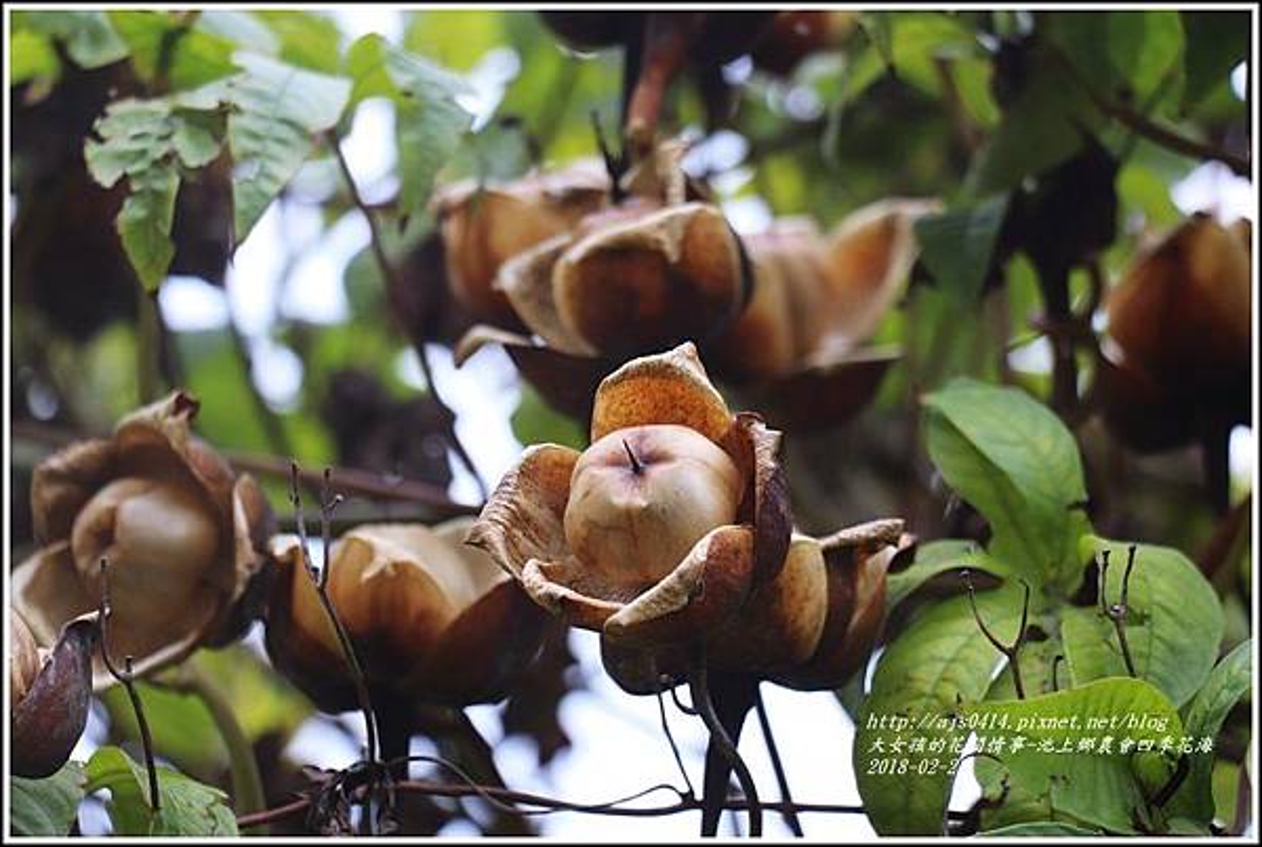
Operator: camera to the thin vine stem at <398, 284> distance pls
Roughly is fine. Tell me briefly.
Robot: 0.76 m.
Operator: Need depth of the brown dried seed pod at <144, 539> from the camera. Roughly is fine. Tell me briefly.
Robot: Close to 0.64 m.
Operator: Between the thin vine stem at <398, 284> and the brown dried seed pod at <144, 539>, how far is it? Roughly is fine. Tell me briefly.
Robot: About 0.14 m apart.
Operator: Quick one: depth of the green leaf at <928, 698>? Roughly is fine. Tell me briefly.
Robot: 0.59 m from the camera.
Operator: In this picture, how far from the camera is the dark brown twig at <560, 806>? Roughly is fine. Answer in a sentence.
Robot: I'd estimate 0.57 m.
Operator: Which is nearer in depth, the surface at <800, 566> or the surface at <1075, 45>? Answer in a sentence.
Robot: That would be the surface at <800, 566>.
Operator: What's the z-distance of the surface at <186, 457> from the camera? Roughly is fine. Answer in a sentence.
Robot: That's 0.64 m.
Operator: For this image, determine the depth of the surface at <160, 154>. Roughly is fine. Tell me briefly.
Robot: Around 0.63 m.
